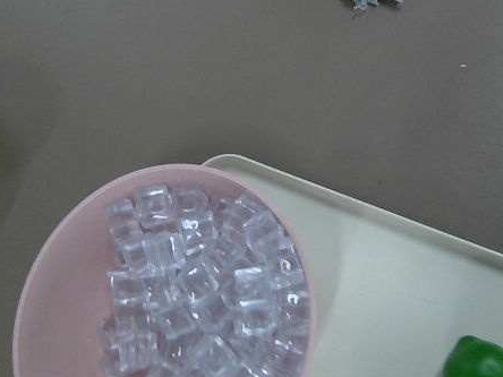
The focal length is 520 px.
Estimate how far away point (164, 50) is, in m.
0.51
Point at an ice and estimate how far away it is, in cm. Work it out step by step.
Pixel: (153, 202)
Opposite edges: (148, 186), (159, 228)
Size in pixels = sqrt((159 - 148)**2 + (228 - 186)**2) = 43 px
Actual size ~ 3.0 cm
Distance from the camera = focal length * actual size / size in pixels = 520 * 3.0 / 43 = 36.3 cm
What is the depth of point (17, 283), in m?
0.46
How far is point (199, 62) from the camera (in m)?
0.50
